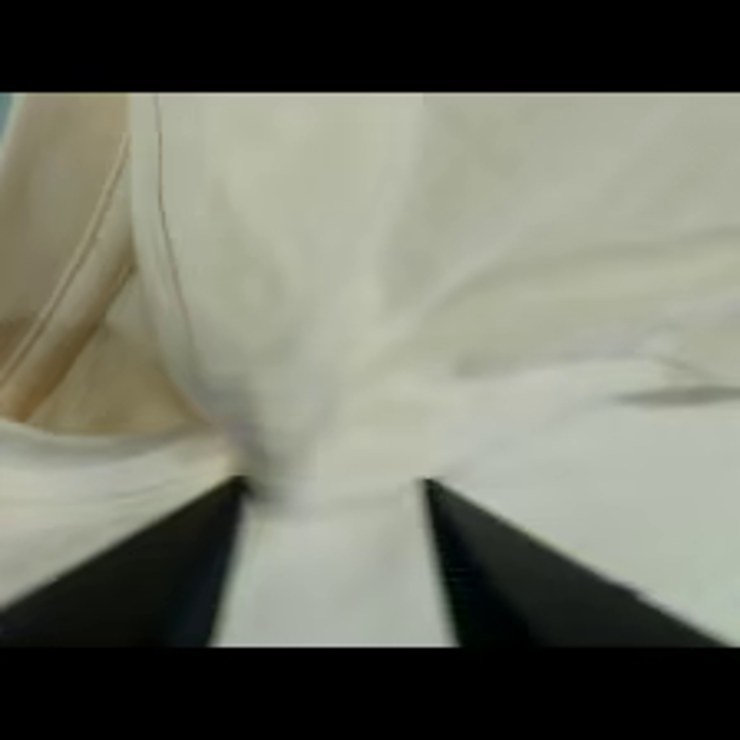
Between the surface at (738, 569) and the surface at (721, 163), the one closer to the camera is the surface at (721, 163).
Going straight from the surface at (721, 163) to the surface at (738, 569) covers 17 centimetres.
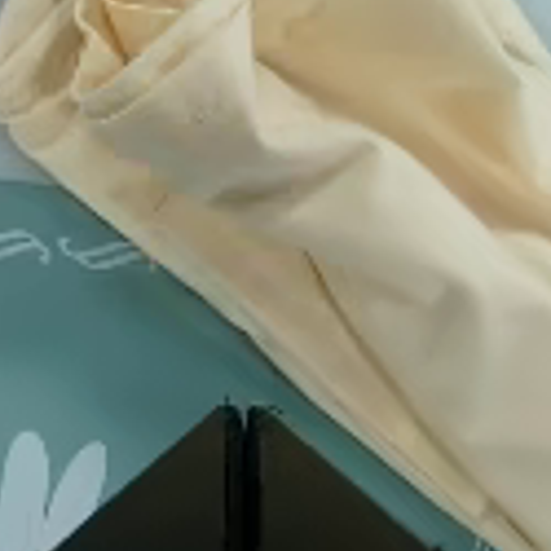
Between the surface at (231, 68) and the surface at (253, 403), the one closer to the camera is the surface at (231, 68).
Going straight from the surface at (438, 531) to the surface at (253, 403) covers 10 centimetres.
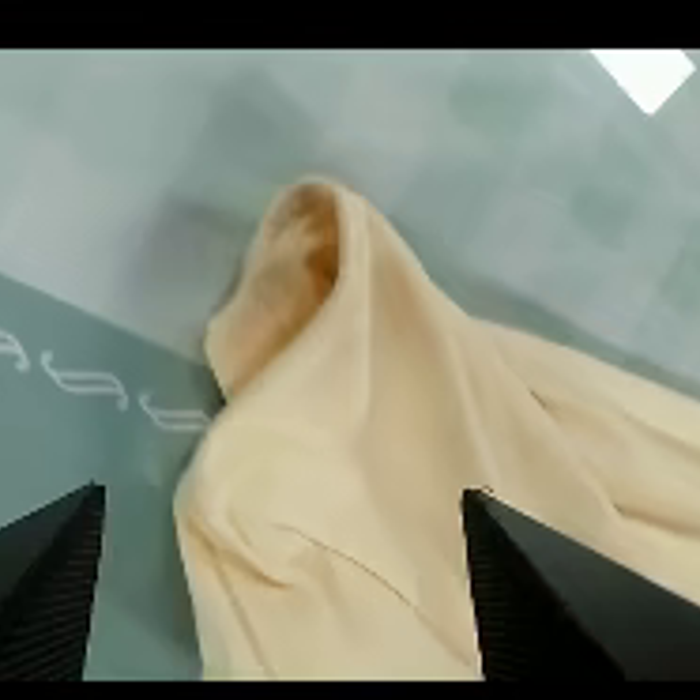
Between the surface at (415, 525) and the surface at (141, 438), the one closer to the camera is the surface at (141, 438).
Going straight from the surface at (141, 438) to the surface at (600, 163) covers 22 centimetres.
